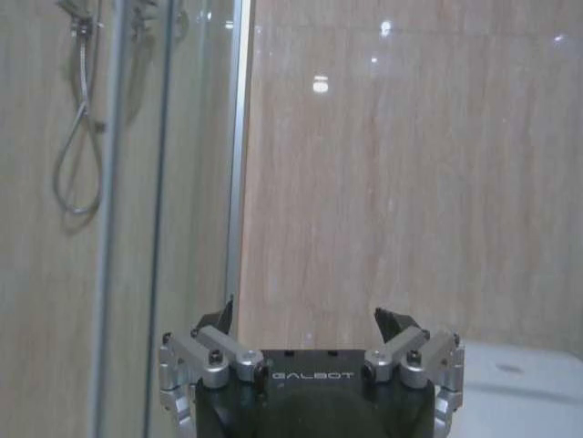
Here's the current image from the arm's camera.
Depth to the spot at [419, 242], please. 74.0 centimeters
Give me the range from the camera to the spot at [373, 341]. 73.5 centimeters
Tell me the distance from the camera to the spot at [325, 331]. 74.4 centimeters
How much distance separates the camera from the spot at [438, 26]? 76.7 centimeters
